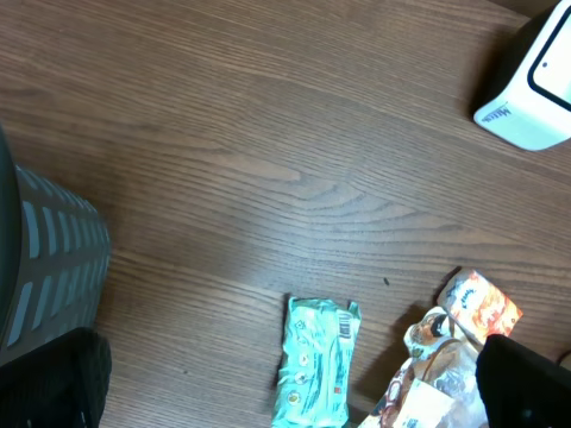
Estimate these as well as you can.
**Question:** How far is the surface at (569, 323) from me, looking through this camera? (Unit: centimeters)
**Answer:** Looks like 43.4 cm.

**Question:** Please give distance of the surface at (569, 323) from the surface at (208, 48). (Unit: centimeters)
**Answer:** About 49.9 cm.

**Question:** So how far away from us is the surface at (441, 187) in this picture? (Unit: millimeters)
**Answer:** The surface at (441, 187) sits about 418 mm away.

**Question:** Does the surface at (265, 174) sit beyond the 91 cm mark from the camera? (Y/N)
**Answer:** N.

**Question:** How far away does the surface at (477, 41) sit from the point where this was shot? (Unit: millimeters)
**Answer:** Roughly 430 mm.

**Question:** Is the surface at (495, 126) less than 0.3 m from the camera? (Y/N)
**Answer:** N.

